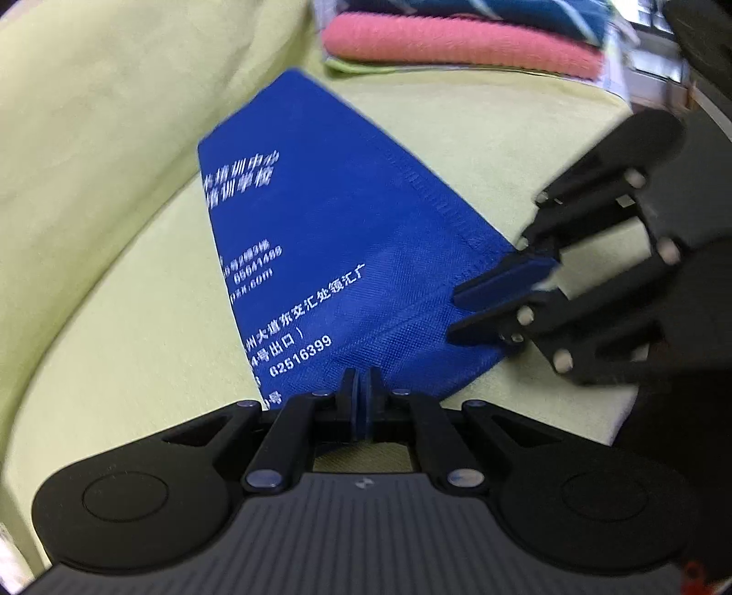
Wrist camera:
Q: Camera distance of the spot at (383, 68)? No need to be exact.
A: 50 cm
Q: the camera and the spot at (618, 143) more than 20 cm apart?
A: No
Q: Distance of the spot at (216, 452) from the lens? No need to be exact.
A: 6 cm
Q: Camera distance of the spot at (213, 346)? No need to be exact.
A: 22 cm
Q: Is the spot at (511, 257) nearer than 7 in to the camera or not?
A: Yes
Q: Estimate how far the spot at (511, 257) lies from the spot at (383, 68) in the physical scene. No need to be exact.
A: 53 cm
